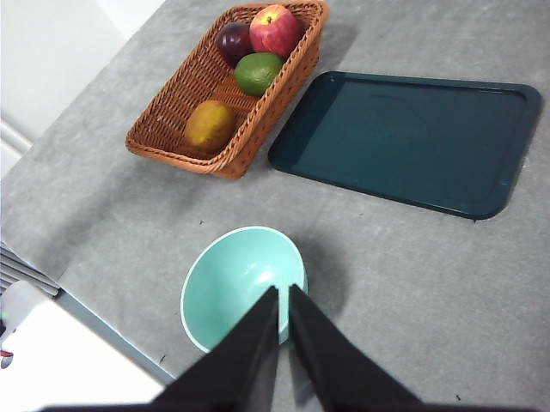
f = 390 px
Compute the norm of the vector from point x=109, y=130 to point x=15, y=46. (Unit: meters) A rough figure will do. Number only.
0.85
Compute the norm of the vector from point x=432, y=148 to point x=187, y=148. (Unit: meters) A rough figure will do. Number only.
0.33
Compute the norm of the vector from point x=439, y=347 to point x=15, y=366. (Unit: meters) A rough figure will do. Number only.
0.47
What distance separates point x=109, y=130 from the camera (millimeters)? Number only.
669
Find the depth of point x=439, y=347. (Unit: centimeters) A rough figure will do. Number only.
31
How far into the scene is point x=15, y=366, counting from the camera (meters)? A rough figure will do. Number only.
0.46
